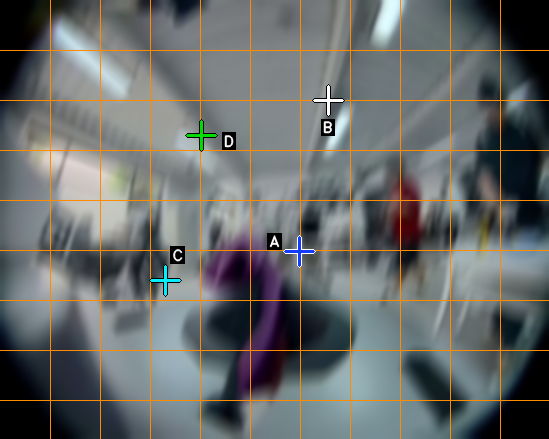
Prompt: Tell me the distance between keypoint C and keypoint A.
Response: Approx. 10.2 ft.

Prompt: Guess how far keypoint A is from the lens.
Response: Approx. 8.1 ft.

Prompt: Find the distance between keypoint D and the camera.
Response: Approx. 7.0 ft.

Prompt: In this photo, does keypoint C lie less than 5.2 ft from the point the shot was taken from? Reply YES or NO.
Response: NO.

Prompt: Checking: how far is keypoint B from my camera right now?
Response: Approx. 4.7 ft.

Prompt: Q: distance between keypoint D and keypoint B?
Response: Approx. 7.7 ft.

